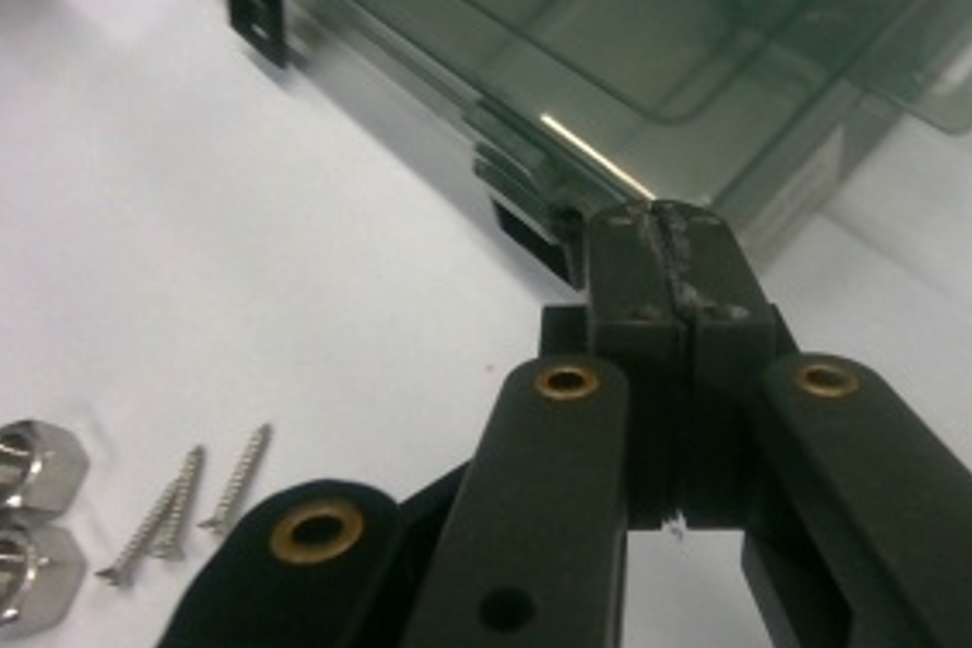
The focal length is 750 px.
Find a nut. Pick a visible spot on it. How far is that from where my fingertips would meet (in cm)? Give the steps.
Where the fingertips would meet: at (654, 326), depth ≈ 11.2 cm
Nut: at (18, 573), depth ≈ 15.0 cm
Ahead = object depth - fingertip depth = 15.0 - 11.2 = 3.8 cm
Right of the fingertips ≈ -12.5 cm
Down from the fingertips ≈ 5.2 cm
Straight-line distance = √(ahead² + right² + down²) = √(3.8² + (-12.5)² + 5.2²) = 14.1 cm
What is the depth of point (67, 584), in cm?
15.7
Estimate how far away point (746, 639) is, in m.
0.124
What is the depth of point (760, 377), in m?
0.078
